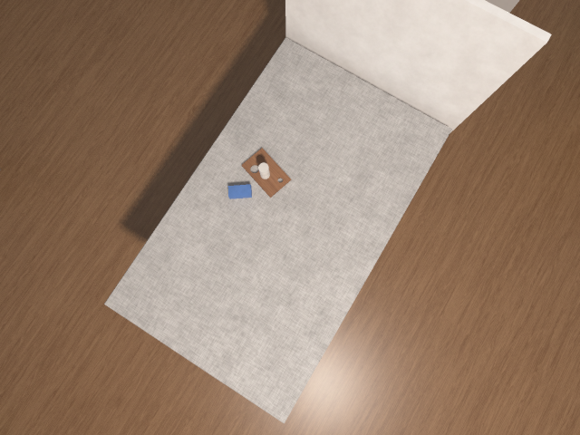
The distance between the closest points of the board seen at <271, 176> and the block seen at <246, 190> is 0.7 inches.
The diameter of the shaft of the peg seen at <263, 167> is 1.1 inches.
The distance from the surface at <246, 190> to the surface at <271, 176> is 3.4 inches.
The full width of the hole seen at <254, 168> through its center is 1.1 inches.
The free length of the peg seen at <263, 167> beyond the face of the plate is 2.6 inches.
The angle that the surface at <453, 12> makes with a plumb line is 0 deg.
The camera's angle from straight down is 10 deg.
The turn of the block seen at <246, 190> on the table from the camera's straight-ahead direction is 87 deg.
